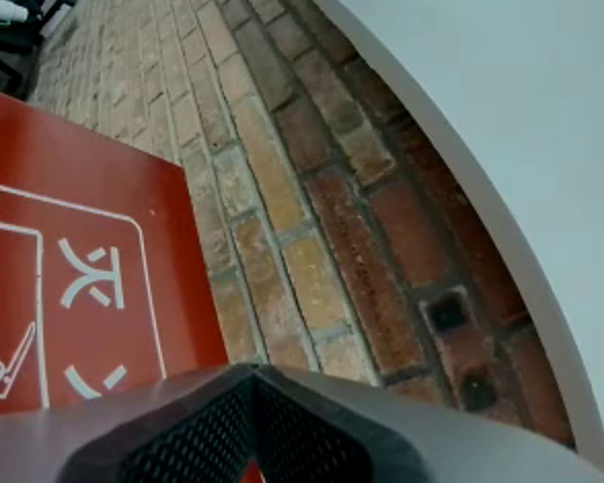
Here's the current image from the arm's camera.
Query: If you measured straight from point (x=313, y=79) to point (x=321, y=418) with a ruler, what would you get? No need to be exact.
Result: 43 cm.
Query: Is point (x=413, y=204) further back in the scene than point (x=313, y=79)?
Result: Nope.
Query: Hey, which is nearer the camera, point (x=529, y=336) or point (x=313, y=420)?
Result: Point (x=313, y=420).
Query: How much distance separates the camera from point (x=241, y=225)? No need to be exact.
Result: 41 cm.
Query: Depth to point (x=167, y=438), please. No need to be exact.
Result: 7 cm.
